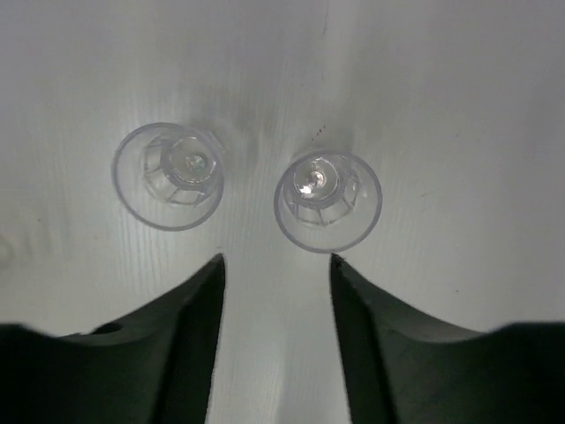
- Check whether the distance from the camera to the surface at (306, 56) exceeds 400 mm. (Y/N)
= N
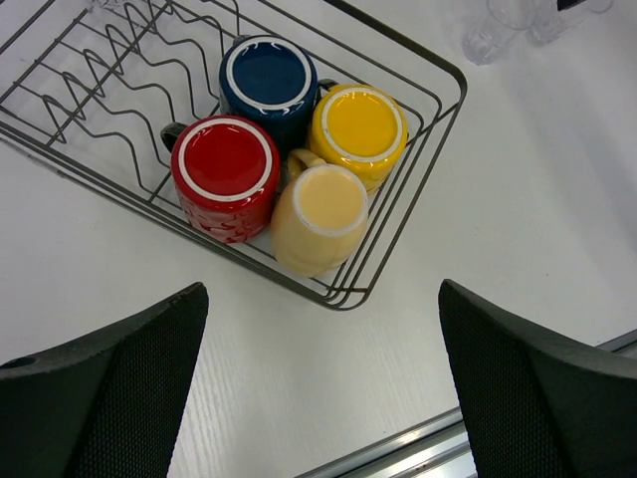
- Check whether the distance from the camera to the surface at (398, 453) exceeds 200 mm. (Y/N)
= Y
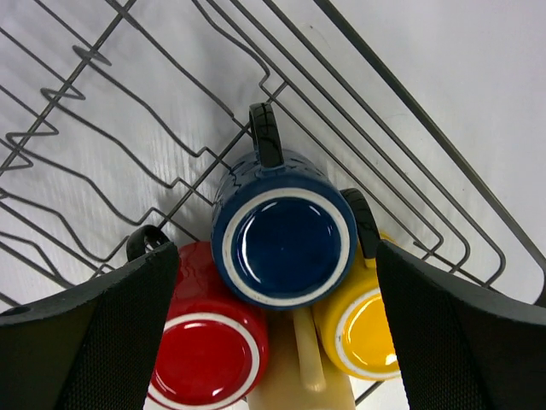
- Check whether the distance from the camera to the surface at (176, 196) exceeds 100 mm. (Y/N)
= Y
